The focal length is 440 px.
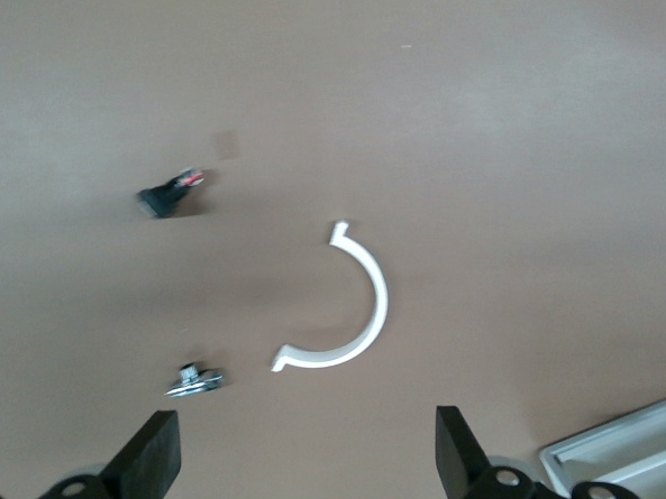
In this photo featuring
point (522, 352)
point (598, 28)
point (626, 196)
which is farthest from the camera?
point (522, 352)

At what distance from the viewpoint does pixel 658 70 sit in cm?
45.7

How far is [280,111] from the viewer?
1.525 ft

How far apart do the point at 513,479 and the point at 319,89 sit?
0.427m

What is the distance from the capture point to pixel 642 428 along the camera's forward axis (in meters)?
0.533

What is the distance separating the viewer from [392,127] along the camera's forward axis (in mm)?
469

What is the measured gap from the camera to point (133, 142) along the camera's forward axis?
47.2 centimetres

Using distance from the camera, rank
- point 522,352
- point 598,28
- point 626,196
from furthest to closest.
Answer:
point 522,352 → point 626,196 → point 598,28

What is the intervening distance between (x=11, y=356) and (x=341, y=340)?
1.325 ft

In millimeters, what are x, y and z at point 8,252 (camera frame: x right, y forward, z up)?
(-373, 500, -4)

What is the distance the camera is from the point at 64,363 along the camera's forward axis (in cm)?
53.3

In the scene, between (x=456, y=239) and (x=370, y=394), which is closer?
(x=456, y=239)

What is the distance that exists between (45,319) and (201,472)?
0.909ft

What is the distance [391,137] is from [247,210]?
0.178 meters

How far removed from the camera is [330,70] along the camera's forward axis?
1.495ft

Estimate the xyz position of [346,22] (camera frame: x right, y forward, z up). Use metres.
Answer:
(0.014, 0.445, 0.232)

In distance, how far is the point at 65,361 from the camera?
1.745 ft

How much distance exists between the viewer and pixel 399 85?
0.460 meters

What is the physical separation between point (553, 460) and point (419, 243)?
33.0 cm

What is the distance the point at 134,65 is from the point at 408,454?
565 mm

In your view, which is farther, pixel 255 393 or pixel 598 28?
pixel 255 393

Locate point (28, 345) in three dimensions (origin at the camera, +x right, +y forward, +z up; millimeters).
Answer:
(-370, 527, -117)
